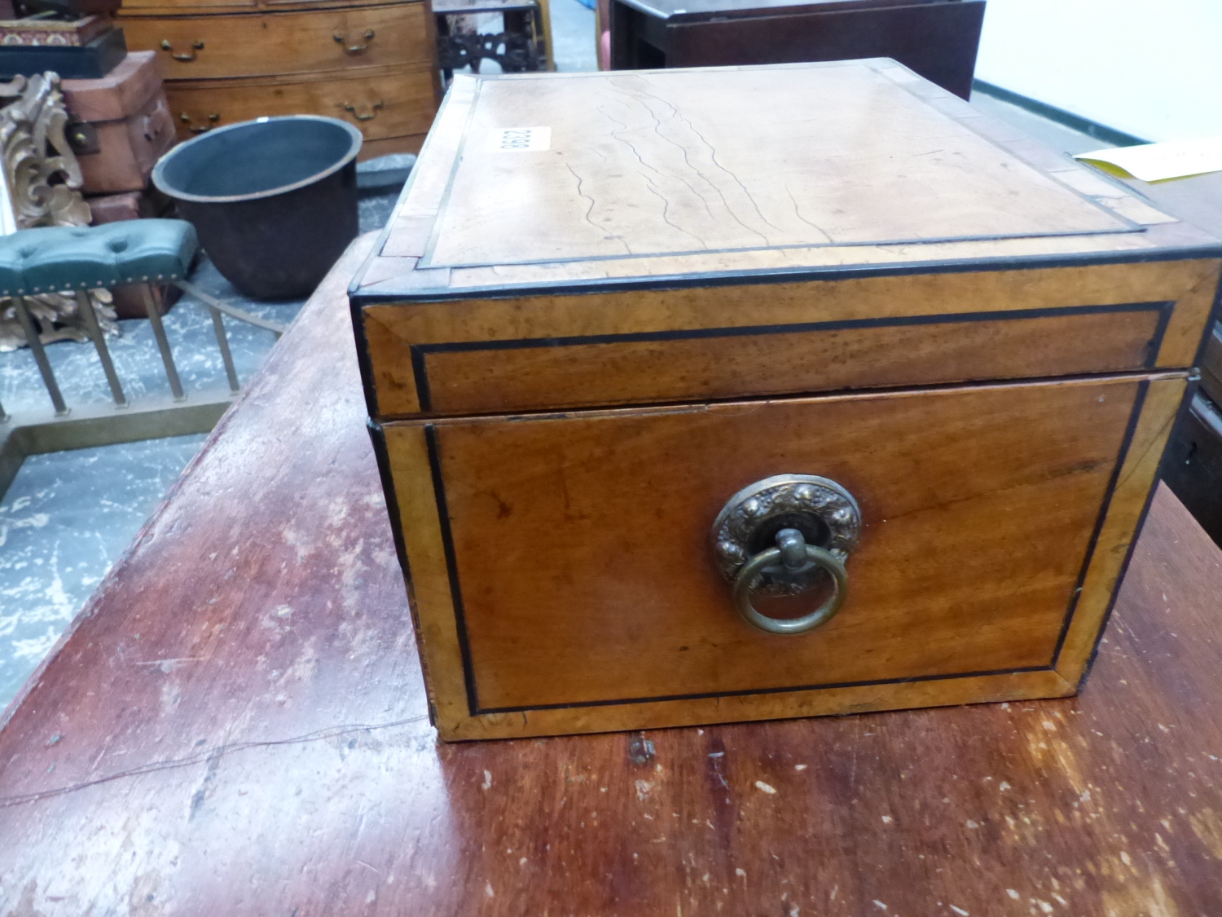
Q: distance between the brass ring at (796, 621) and the brass drawer handle at (787, 545)?

34 mm

Before I do anything, I need to know how wide the brass drawer handle at (787, 545) is.

48 mm

How wide must the gripper open to fit around the brass ring at (796, 621)?

38 mm

